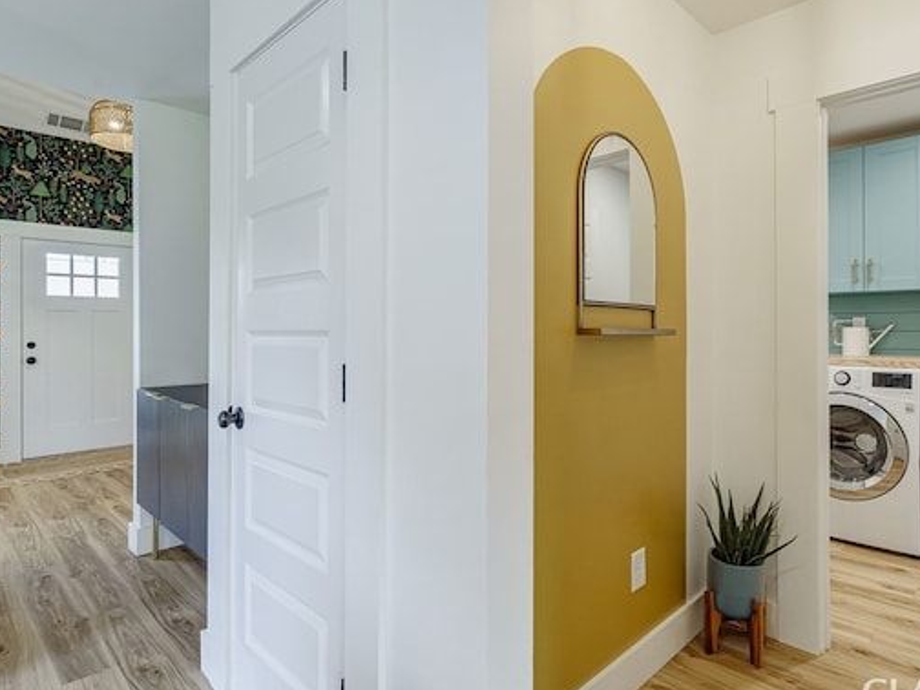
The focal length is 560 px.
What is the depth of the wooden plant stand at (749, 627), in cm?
197.1
